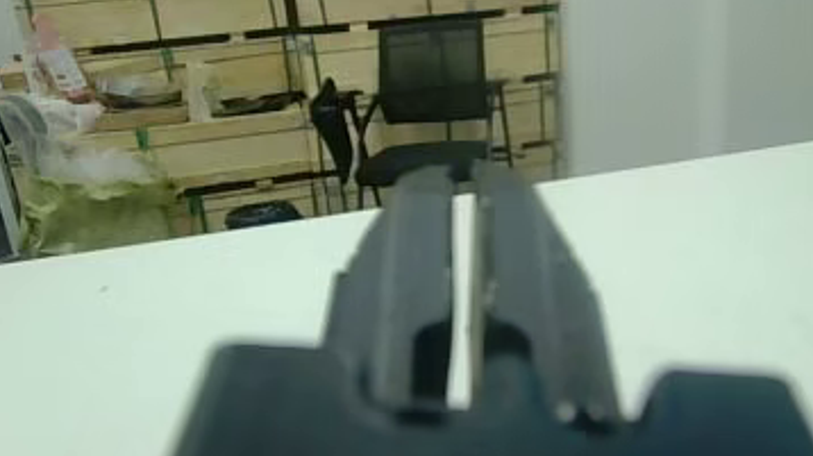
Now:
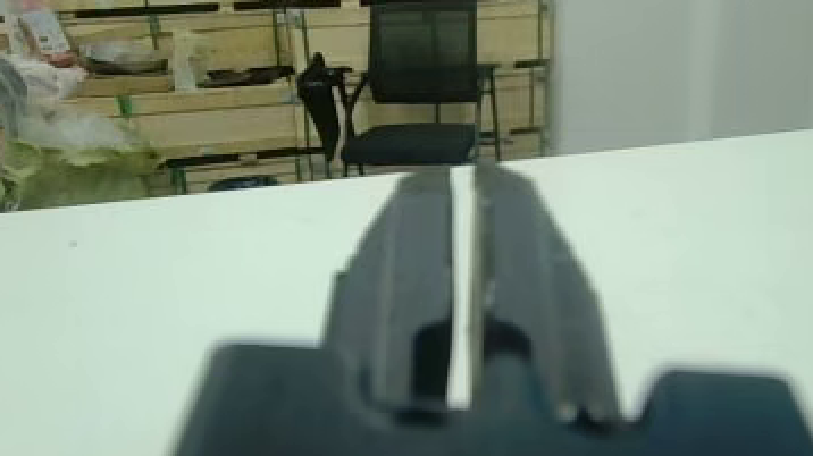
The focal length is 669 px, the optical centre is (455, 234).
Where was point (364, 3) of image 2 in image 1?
[372, 26]
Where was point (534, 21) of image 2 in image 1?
[541, 36]
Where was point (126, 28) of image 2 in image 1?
[140, 62]
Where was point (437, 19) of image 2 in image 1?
[444, 38]
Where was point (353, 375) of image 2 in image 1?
on the gripper
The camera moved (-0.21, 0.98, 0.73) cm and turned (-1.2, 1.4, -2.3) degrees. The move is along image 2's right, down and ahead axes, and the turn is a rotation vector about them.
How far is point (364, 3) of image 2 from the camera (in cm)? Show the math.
Same point in image 1: (372, 26)
Lens distortion: small
Without the rotation = (372, 26) rotated by (1.2, -1.4, 2.3) degrees = (364, 6)
Disparity in y = 6 - 3 = 3 px, too small to triangulate
Estimated depth ~ 280.6 cm
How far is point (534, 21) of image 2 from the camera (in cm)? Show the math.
Same point in image 1: (541, 36)
Lens distortion: small
Without the rotation = (541, 36) rotated by (1.2, -1.4, 2.3) degrees = (533, 25)
Disparity in y = 25 - 21 = 4 px, too small to triangulate
Estimated depth ~ 276.5 cm
